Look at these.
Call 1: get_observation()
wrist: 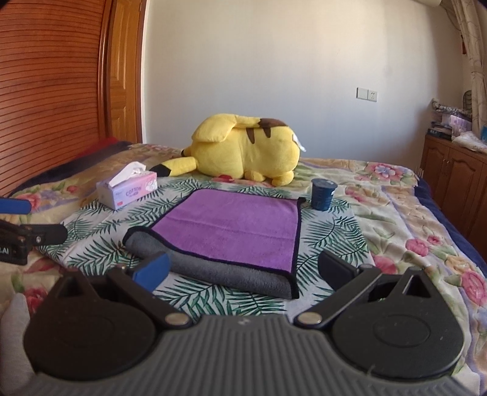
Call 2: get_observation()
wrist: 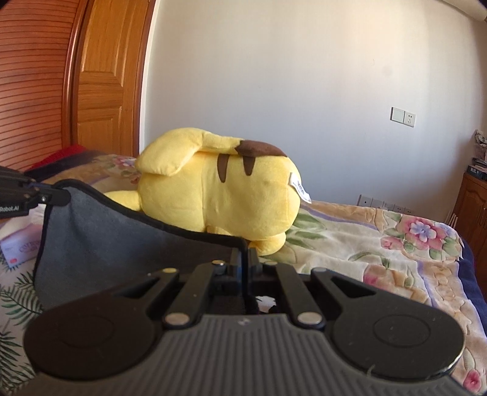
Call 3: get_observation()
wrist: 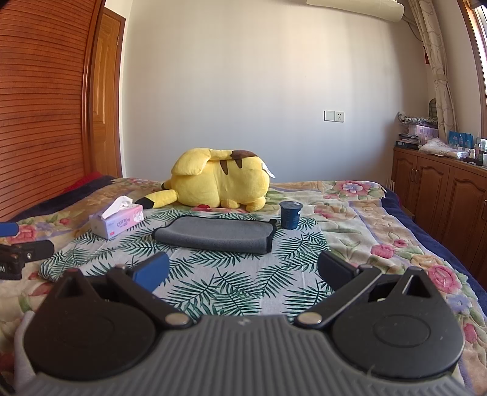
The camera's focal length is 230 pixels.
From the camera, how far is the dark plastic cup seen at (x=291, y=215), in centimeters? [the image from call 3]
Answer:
60.7
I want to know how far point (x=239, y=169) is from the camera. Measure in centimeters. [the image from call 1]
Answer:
74.7
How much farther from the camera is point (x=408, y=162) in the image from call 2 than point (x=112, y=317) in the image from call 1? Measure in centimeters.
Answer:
105.9
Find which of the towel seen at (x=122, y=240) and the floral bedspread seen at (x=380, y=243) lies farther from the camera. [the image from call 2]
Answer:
floral bedspread
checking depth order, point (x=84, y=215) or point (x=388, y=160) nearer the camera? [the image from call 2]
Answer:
point (x=84, y=215)
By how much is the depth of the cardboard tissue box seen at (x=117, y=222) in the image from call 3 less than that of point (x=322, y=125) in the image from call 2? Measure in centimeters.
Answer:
71.0
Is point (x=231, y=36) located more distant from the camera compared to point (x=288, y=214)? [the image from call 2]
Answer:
Yes
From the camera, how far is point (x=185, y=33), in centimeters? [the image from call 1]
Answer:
146.8
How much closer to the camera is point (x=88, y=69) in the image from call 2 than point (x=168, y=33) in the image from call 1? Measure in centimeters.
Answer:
47.7
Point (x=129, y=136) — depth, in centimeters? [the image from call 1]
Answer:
175.1
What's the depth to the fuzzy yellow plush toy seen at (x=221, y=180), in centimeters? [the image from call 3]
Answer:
82.5
